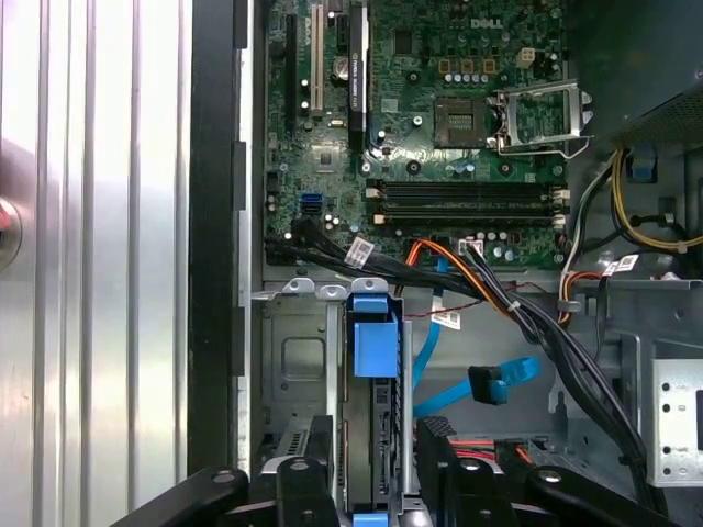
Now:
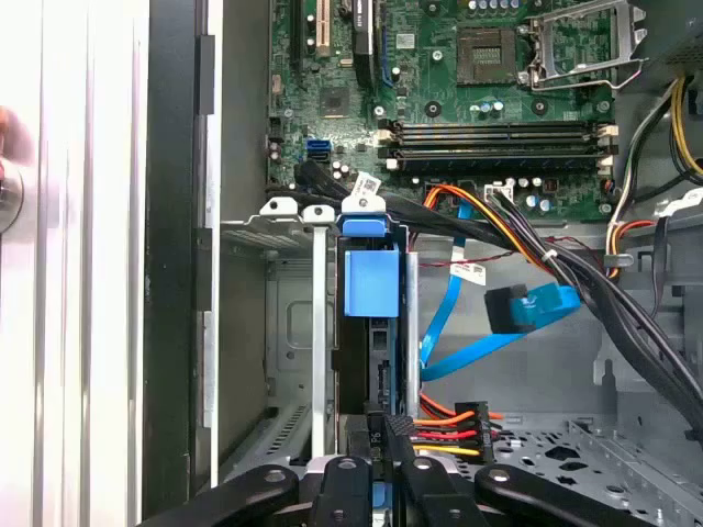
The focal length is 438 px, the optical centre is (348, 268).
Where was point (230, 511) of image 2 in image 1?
on the gripper
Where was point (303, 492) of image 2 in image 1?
on the gripper
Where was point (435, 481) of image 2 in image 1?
on the gripper
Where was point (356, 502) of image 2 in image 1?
on the gripper
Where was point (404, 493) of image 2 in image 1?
on the gripper
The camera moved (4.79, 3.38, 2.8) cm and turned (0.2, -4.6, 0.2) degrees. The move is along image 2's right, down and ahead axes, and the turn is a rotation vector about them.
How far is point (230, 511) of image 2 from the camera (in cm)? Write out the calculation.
Same point in image 1: it moves with the camera, so can't triangulate
Depth ≈ 9.3 cm
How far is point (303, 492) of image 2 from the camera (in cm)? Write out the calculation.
Same point in image 1: it moves with the camera, so can't triangulate
Depth ≈ 10.7 cm
